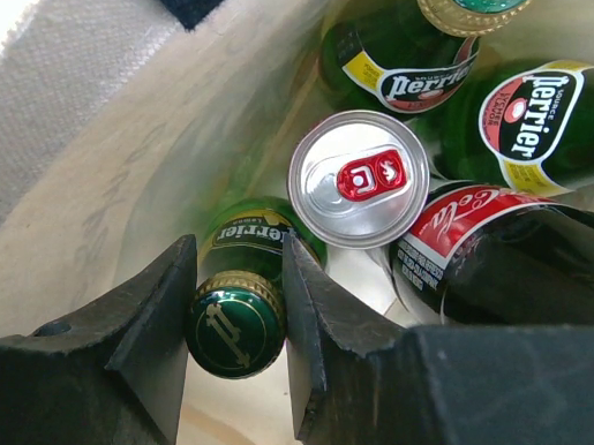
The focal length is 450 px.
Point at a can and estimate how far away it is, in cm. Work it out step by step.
Position in the image: (359, 172)
Edges: (310, 229), (409, 131)
Apparent size = √((409 - 310)² + (229 - 131)²) = 139 px
Actual size ≈ 5.1 cm
Depth = focal length · actual size / apparent size = 450 · 5.1 / 139 = 16.5 cm
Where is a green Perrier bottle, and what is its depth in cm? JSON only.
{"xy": [243, 229], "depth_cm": 17.8}
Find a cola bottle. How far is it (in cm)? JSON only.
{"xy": [490, 255], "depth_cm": 12.2}
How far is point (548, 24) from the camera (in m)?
0.170
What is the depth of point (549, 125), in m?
0.160
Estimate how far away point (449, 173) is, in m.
0.238
